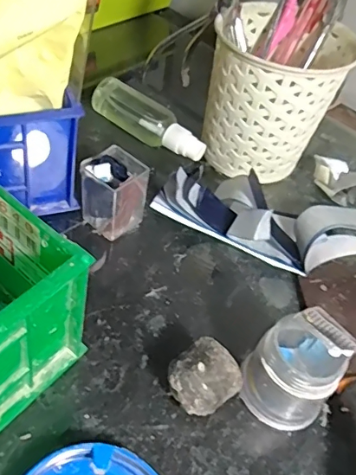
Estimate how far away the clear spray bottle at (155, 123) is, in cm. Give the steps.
Endpoints: (95, 88), (204, 155)
Actual size ≈ 11.1 cm
Size in pixels = √((204 - 95)² + (155 - 88)²) = 128 px
Focal length ≈ 480 px
Depth = focal length × actual size / size in pixels = 480 × 11.1 / 128 = 41.6 cm
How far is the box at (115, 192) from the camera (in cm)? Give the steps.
Endpoints: (114, 144), (114, 240)
Actual size ≈ 6.6 cm
Size in pixels = 240 - 144 = 96 px
Depth = focal length × actual size / size in pixels = 480 × 6.6 / 96 = 33.0 cm
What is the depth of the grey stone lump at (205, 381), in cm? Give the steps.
Endpoints: (176, 400), (231, 354)
Actual size ≈ 3.8 cm
Size in pixels = √((231 - 176)² + (400 - 354)²) = 72 px
Depth = focal length × actual size / size in pixels = 480 × 3.8 / 72 = 25.3 cm
